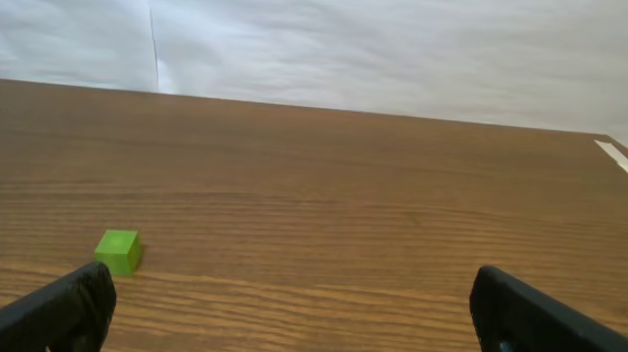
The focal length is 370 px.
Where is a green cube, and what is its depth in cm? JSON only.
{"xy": [117, 252], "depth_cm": 29.6}
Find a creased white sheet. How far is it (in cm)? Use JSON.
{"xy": [50, 26], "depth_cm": 57.5}
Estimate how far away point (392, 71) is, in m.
0.604
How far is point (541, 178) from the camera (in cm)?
50.6
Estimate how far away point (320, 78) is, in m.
0.614
